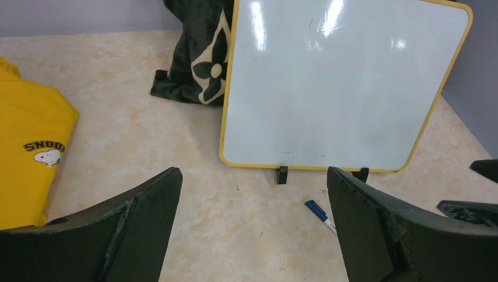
The straight-line distance between the gripper tips and the marker at 312,205 is 12 inches.
The off-center distance of the blank whiteboard at 341,63 from the gripper centerline is 5 inches right.
In this image, the depth of the blank whiteboard at 341,63 is roughly 14 inches.
